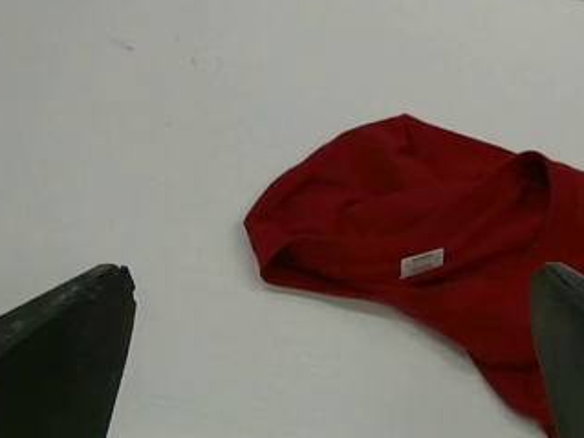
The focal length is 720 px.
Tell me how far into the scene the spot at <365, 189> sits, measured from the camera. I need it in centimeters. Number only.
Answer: 45.7
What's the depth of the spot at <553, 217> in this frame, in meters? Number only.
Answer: 0.412
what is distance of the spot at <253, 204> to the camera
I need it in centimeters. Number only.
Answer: 45.5
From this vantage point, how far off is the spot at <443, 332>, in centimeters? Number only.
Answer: 40.8
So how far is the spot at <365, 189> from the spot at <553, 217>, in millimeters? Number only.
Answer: 118
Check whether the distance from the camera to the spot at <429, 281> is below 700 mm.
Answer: Yep
